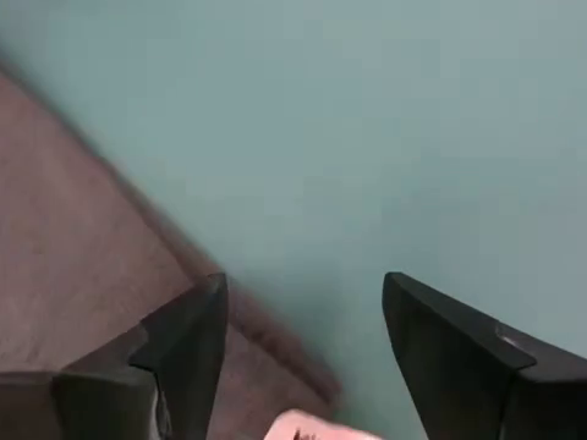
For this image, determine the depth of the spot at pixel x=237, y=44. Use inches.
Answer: 4.9 inches.
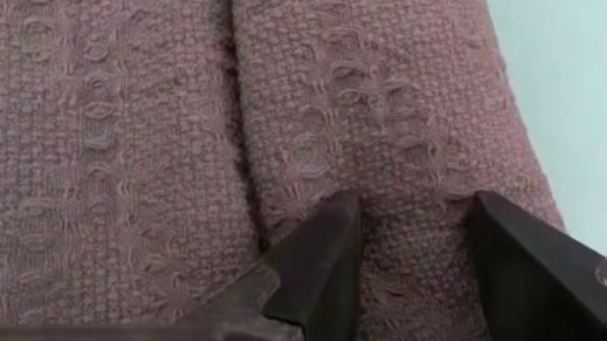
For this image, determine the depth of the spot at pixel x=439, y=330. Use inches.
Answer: 4.0 inches.
